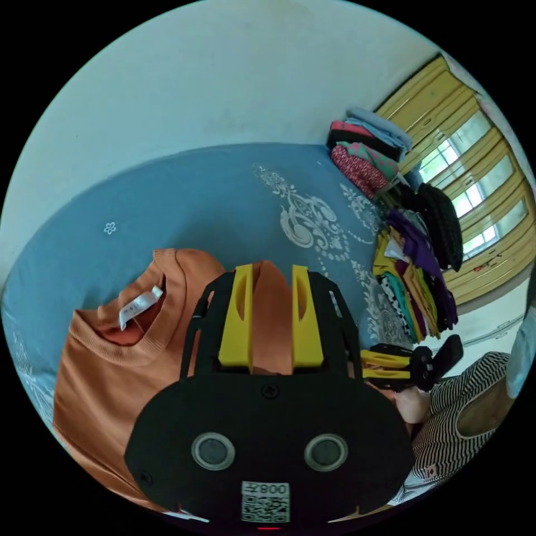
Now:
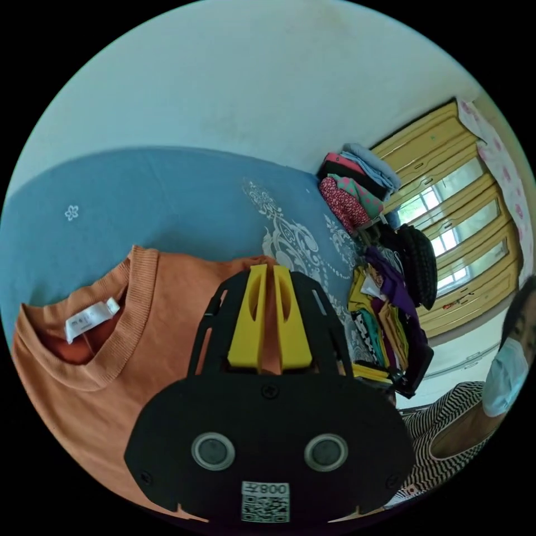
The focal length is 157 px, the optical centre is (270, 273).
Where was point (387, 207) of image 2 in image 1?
[405, 167]
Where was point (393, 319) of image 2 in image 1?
[419, 280]
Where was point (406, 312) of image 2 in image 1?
[431, 273]
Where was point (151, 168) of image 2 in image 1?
[167, 176]
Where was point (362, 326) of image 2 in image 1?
[388, 290]
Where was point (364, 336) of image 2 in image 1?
[392, 299]
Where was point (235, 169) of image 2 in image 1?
[243, 158]
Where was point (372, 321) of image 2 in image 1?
[398, 284]
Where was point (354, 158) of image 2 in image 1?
[360, 122]
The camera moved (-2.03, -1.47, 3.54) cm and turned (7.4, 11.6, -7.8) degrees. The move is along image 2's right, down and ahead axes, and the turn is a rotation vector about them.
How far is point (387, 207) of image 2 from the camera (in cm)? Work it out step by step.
Same point in image 1: (405, 167)
Lens distortion: too large to triangulate
Depth ≈ 97.8 cm
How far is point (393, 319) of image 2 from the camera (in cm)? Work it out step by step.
Same point in image 1: (419, 280)
Lens distortion: too large to triangulate
Depth ≈ 39.5 cm
